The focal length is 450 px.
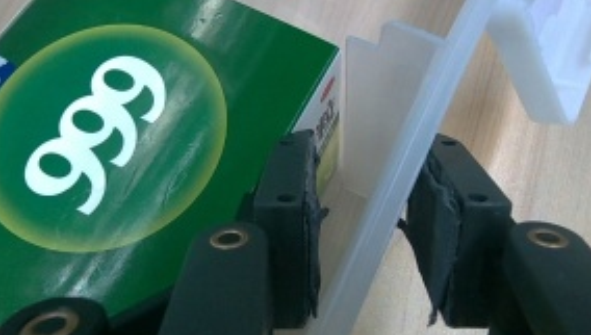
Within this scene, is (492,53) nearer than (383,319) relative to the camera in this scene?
No

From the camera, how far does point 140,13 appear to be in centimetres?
11.4

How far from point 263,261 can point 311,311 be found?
0.017 meters

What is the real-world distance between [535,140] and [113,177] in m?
0.158

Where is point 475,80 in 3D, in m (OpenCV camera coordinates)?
(0.078, -0.038, 0.190)

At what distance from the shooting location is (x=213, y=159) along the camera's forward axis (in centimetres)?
10.0

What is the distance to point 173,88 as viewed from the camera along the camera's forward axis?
0.106 meters

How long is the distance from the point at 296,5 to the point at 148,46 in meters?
0.116

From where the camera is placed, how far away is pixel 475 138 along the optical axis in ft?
0.590

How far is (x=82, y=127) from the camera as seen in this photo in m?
0.104

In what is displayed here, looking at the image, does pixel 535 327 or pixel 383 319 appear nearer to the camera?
pixel 535 327

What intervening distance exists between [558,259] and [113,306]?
8.1 centimetres

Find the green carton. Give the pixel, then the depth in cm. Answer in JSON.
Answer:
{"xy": [103, 140], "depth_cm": 10.2}

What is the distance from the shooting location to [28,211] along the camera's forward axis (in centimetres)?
9.8

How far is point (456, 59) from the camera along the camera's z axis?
7.8cm

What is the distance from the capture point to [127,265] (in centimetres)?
9.3

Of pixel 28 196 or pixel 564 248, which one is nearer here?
pixel 564 248

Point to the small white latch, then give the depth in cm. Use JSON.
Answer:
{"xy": [560, 26], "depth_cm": 12.2}

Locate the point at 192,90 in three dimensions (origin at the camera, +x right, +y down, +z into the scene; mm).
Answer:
(-23, -17, 105)
